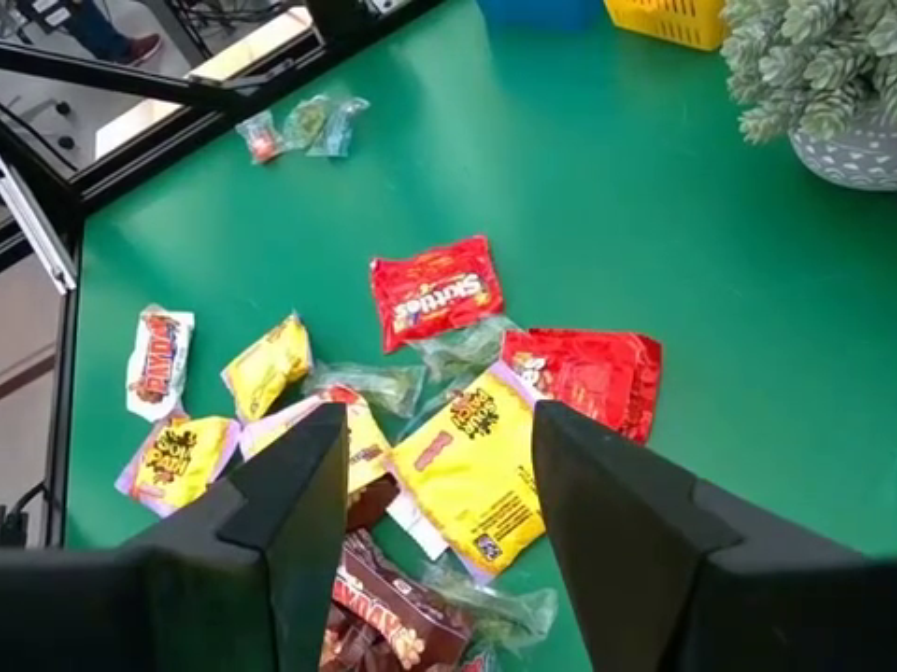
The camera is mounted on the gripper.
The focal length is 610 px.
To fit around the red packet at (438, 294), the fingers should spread 8 cm.
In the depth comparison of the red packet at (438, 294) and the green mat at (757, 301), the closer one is the green mat.
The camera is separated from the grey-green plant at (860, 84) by 26 cm.
